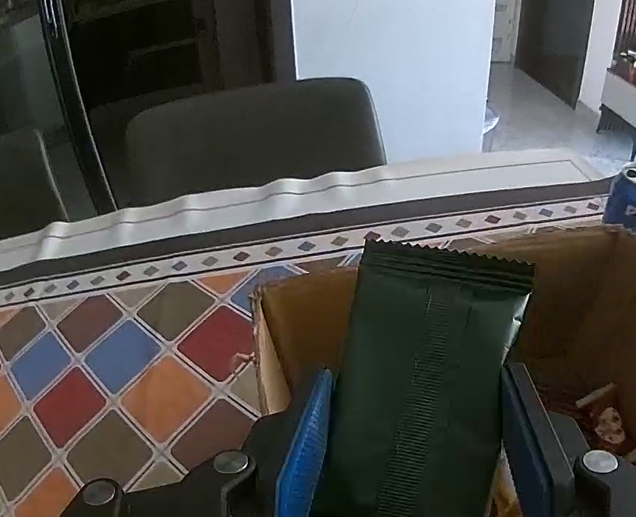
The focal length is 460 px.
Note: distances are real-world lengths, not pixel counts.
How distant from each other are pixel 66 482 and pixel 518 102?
9.530 ft

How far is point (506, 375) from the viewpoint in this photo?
0.348 ft

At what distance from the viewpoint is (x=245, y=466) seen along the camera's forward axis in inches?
3.18

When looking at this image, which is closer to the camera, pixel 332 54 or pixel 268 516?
pixel 268 516

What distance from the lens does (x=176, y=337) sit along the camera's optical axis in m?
0.423

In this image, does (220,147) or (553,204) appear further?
(220,147)

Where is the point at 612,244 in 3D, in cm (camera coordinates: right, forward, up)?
(18.5, 24.8, 0.9)

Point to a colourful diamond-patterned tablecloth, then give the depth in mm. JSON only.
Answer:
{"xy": [68, 394], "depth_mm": 381}

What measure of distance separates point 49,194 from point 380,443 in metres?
0.763

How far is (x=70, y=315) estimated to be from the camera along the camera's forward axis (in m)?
0.462

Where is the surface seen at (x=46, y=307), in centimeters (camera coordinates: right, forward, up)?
(-32.6, 47.7, -5.6)

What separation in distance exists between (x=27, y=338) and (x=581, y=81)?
2914mm

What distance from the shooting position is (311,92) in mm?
612

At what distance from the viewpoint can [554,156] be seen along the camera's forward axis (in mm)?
608

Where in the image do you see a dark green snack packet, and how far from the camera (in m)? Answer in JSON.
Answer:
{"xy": [427, 409], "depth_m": 0.109}

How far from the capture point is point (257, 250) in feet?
1.668

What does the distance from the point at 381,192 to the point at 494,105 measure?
2.341m

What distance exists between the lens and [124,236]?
1.850ft

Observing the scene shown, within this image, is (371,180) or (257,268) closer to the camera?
(257,268)
